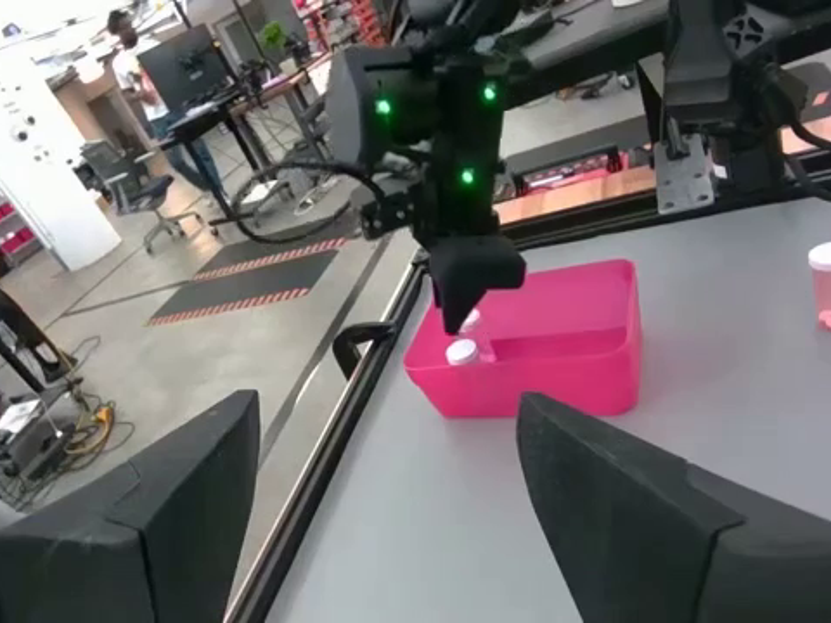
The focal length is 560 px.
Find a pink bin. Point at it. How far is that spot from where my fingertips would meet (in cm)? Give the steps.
Where the fingertips would meet: at (391, 414), depth ~ 11.0 cm
Pink bin: at (560, 327), depth ~ 52.6 cm
Ahead = object depth - fingertip depth = 52.6 - 11.0 = 41.6 cm
Right of the fingertips ~ 19.8 cm
Down from the fingertips ~ -0.9 cm
Distance = sqrt(ahead**2 + right**2 + down**2) = sqrt(41.6**2 + 19.8**2 + (-0.9)**2) = 46.1 cm
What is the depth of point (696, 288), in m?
0.50
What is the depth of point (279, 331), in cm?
273.4
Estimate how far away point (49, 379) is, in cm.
336.6
